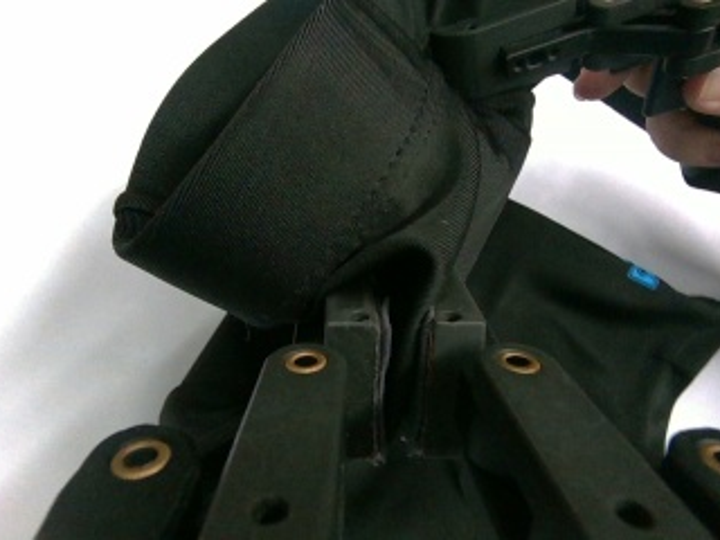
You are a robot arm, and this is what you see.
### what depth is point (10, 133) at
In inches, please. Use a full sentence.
Seen from the camera, point (10, 133) lies at a depth of 7.6 inches.

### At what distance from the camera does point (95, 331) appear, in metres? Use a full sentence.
The distance from the camera to point (95, 331) is 0.165 metres.

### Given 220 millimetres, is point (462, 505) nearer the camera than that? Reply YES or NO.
YES.

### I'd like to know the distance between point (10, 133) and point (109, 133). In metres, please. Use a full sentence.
The distance separating point (10, 133) and point (109, 133) is roughly 0.037 metres.

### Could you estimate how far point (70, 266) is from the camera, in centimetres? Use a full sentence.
The range from the camera to point (70, 266) is 17.3 centimetres.

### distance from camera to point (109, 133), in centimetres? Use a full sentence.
In camera coordinates, point (109, 133) has a depth of 20.9 centimetres.

